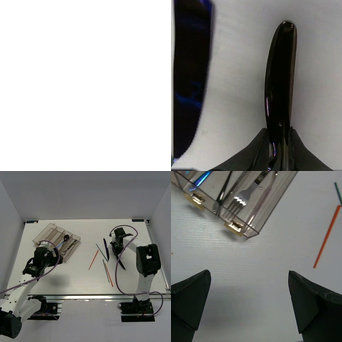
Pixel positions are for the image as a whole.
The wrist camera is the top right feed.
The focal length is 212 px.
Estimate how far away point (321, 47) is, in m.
0.123
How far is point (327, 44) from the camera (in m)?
0.122
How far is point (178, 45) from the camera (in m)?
0.118
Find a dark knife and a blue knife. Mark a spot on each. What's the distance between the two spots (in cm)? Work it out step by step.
Dark knife: pixel (280, 75), depth ≈ 12.5 cm
Blue knife: pixel (191, 58), depth ≈ 12.2 cm
Offset in the image plane ≈ 5.3 cm
Depth offset = 12.5 - 12.2 = 0.3 cm
Total distance = sqrt(offset in the image plane^2 + depth offset^2) = sqrt(5.3^2 + 0.3^2) = 5.3 cm
